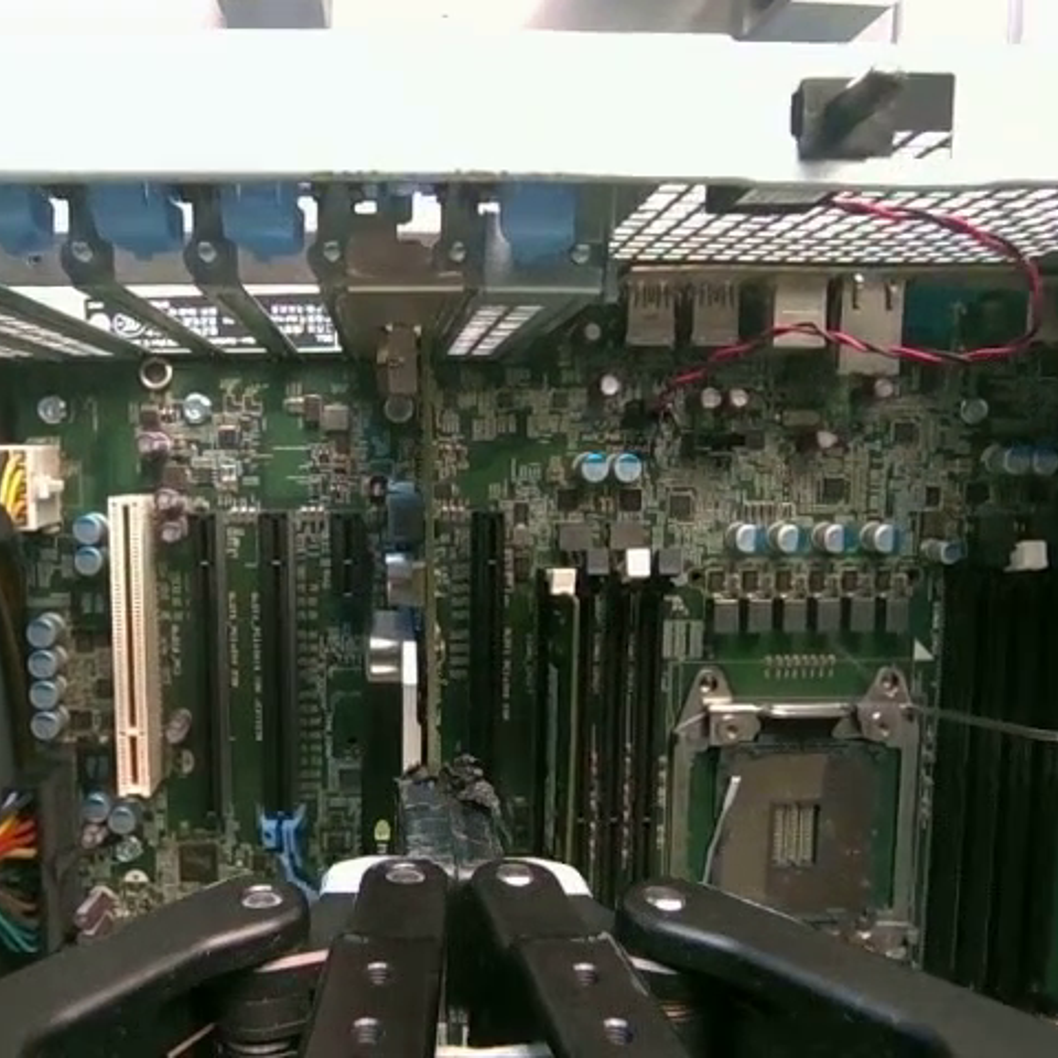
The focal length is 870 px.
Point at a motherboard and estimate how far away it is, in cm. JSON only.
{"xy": [596, 596], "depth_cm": 25.3}
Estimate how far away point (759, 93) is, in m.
0.100
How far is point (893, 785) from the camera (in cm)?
26.3
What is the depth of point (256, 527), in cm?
25.3
